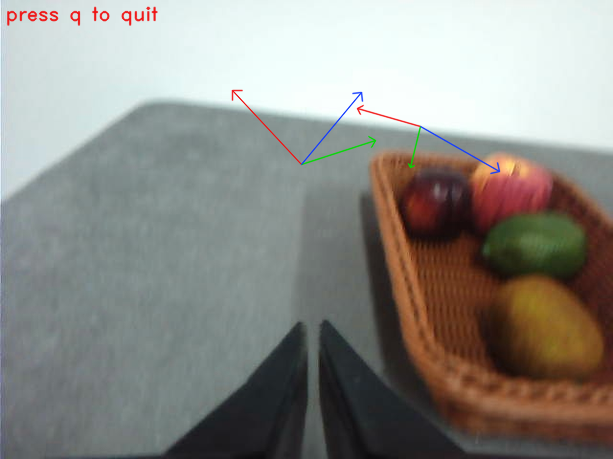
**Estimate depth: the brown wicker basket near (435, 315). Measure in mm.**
~307 mm.

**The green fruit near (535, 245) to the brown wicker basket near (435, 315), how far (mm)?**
~95 mm.

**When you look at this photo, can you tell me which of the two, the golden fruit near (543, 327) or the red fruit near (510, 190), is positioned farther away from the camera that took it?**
The red fruit.

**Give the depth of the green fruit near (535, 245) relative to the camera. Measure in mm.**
~325 mm.

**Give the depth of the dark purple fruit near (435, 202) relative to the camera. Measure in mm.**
~363 mm.

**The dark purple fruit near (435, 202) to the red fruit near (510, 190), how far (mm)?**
~63 mm.

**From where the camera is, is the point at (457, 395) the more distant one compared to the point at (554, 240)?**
No.

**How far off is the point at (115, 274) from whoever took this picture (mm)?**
~318 mm.

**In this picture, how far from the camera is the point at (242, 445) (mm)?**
~70 mm.

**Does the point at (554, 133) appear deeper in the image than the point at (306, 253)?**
Yes.

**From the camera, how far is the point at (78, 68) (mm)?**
~671 mm.

